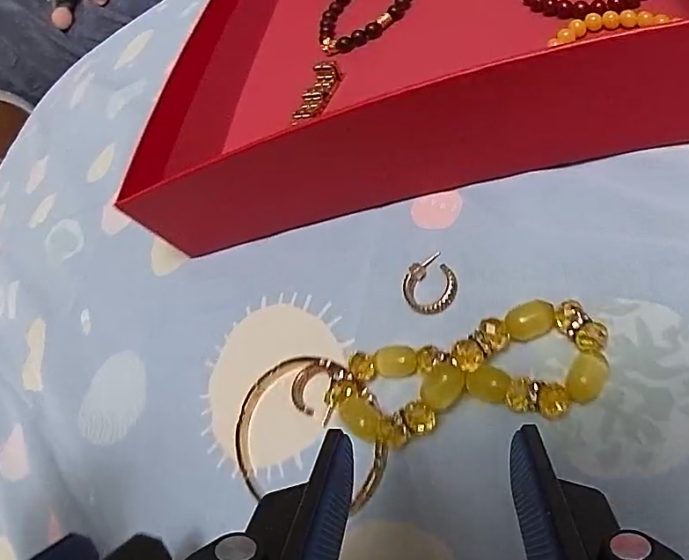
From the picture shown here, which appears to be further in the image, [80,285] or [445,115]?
[80,285]

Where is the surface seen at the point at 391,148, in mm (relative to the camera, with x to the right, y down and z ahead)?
(14, -42, 171)

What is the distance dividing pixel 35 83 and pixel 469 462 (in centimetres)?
133.0

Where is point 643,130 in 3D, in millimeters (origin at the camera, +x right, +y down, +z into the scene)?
(90, -48, 146)

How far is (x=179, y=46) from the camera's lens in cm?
40.7

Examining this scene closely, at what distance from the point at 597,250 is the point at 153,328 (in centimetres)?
19.1

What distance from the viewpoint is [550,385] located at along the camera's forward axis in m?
0.137

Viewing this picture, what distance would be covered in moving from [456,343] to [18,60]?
132.1cm

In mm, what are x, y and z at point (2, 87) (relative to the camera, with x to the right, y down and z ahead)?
(-848, -467, 1078)

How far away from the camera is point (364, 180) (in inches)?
7.36

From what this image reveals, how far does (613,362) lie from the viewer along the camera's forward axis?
13.2cm

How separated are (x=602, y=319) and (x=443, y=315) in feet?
0.161

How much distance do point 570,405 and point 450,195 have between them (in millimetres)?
86

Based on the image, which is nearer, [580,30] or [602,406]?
[602,406]

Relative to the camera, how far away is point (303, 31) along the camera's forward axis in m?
0.300

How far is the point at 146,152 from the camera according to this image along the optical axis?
23.3 cm

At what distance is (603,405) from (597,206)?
63 millimetres

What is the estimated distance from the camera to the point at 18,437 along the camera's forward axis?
0.276 metres

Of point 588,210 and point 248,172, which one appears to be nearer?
point 588,210

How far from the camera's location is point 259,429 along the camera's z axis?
0.185 metres

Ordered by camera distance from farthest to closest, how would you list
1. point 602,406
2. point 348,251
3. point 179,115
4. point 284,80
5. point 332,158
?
point 284,80, point 179,115, point 348,251, point 332,158, point 602,406

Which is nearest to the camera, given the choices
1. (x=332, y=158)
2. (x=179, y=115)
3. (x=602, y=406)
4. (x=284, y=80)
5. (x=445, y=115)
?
(x=602, y=406)

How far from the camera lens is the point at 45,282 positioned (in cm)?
33.8
